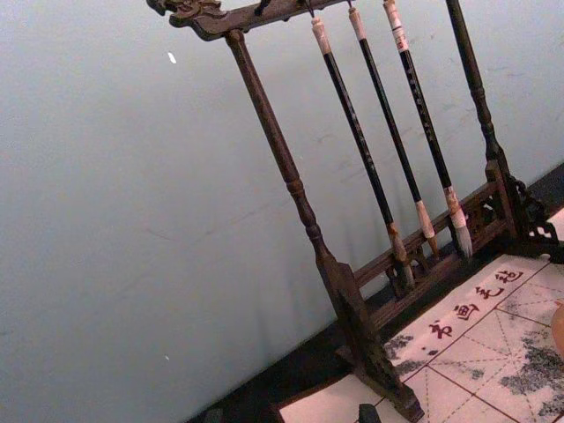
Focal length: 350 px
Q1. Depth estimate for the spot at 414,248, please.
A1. It's 30cm away.

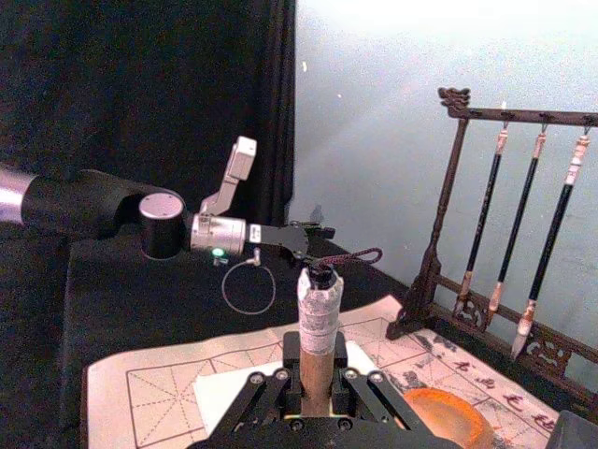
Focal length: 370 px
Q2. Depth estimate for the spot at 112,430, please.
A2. It's 36cm away.

